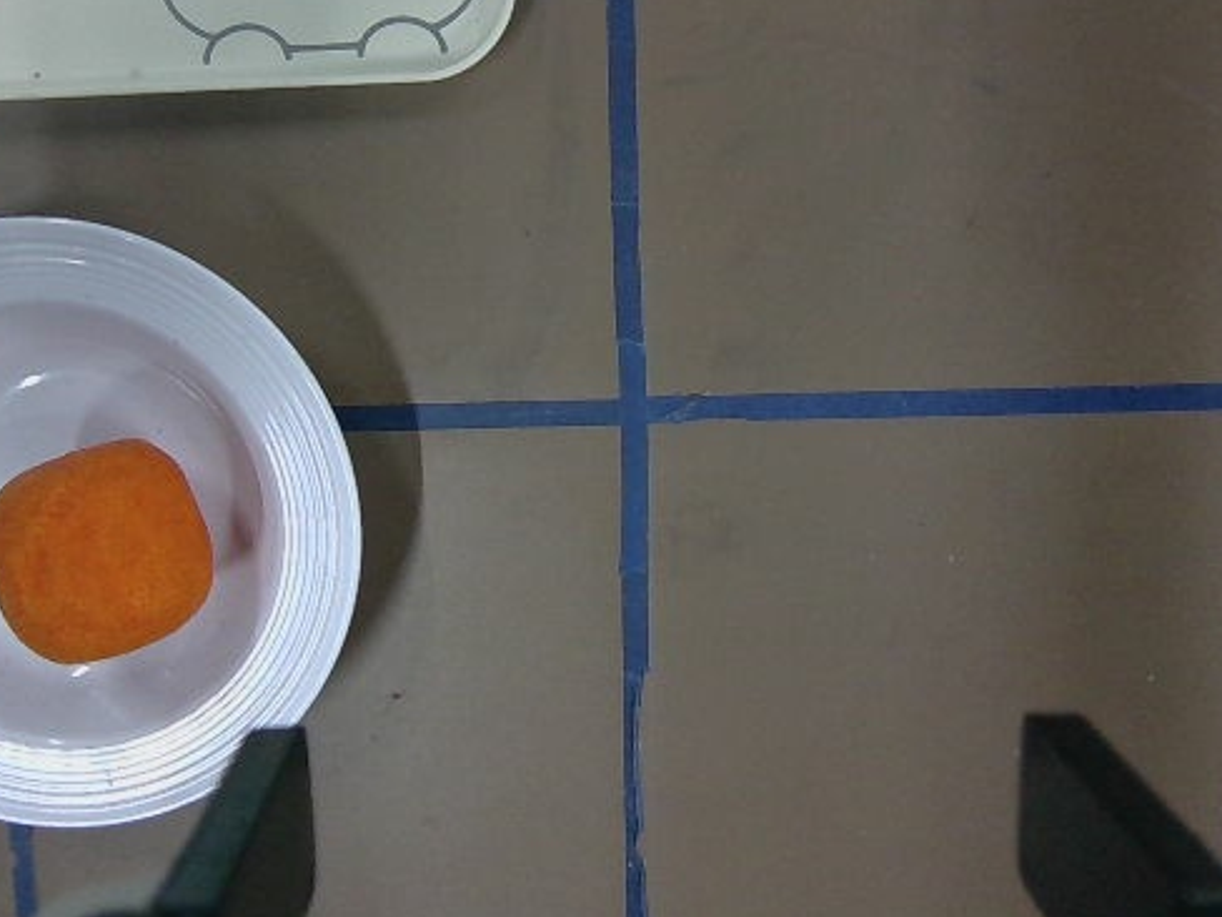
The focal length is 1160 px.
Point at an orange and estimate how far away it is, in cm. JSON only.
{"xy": [101, 562], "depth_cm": 37.5}
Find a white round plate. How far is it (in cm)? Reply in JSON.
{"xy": [6, 344], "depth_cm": 41.8}
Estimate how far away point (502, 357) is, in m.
0.432
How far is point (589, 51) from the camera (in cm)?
41.6
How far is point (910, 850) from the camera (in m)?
0.452
